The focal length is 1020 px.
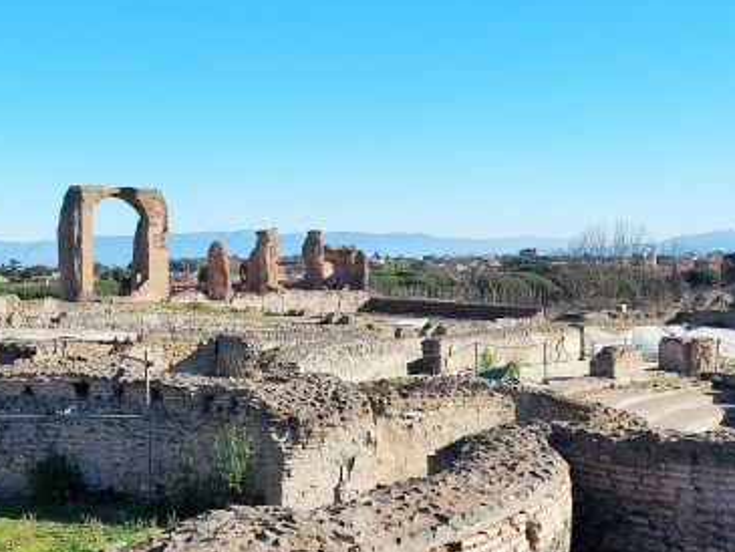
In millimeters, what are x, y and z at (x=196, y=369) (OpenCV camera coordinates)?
(-3488, 1911, 20520)

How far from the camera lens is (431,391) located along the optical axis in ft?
42.2

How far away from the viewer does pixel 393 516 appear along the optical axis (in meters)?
7.11

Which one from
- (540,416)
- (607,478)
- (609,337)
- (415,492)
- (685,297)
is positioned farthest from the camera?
(685,297)

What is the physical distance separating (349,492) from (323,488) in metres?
0.31

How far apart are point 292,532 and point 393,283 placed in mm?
57245

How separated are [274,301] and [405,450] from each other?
27.1 m

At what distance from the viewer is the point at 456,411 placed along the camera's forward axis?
42.6 feet

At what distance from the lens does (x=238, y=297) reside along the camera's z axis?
41.1 meters

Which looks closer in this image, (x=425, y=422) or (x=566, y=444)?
(x=566, y=444)

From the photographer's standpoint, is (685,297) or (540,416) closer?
(540,416)

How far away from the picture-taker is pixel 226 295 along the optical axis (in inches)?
1680

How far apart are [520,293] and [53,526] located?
5027 cm

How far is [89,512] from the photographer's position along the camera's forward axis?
12879 mm

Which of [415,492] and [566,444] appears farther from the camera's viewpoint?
[566,444]

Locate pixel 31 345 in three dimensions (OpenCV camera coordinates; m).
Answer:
(-6.32, 1.32, 18.70)

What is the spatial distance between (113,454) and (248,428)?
259cm

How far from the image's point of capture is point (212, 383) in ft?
43.1

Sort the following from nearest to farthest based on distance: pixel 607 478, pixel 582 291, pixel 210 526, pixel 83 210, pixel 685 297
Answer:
pixel 210 526
pixel 607 478
pixel 83 210
pixel 685 297
pixel 582 291

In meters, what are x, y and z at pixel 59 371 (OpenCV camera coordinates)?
(-4.42, 1.38, 14.30)

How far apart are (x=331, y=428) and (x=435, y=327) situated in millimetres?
16026

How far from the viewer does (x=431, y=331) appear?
2636cm

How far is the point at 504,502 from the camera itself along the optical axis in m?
7.66
